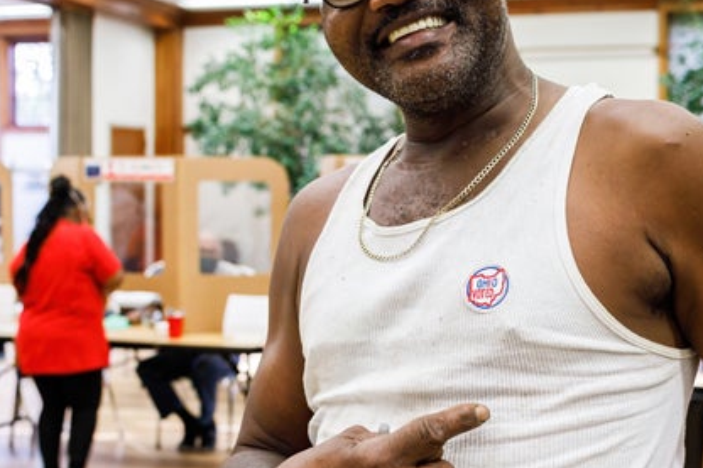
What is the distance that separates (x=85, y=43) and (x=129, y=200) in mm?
5279

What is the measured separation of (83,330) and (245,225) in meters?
1.32

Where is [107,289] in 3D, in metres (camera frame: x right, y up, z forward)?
(-1.13, -0.26, 5.44)

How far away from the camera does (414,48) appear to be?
909 mm

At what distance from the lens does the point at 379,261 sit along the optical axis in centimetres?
91

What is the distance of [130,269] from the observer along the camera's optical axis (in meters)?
6.60

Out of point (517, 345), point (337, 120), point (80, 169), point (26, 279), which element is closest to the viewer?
point (517, 345)

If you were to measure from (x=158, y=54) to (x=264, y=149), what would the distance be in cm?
305

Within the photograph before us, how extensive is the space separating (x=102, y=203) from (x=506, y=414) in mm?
6366

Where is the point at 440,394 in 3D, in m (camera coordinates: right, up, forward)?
(0.06, -0.11, 0.84)

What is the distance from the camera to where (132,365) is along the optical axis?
8926 mm

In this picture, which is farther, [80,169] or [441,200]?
[80,169]

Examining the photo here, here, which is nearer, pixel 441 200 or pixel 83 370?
pixel 441 200

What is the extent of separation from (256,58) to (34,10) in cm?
259

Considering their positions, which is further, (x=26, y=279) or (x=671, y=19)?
(x=671, y=19)

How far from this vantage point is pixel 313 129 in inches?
412

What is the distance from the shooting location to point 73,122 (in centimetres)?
1136

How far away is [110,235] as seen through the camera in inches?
267

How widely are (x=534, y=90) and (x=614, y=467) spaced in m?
0.31

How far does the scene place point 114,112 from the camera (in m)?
12.1

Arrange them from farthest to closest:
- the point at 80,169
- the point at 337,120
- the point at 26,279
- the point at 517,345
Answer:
the point at 337,120 > the point at 80,169 > the point at 26,279 > the point at 517,345

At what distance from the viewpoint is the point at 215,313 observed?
20.1ft

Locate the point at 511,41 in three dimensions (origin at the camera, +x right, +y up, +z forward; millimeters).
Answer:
(134, 161, 978)
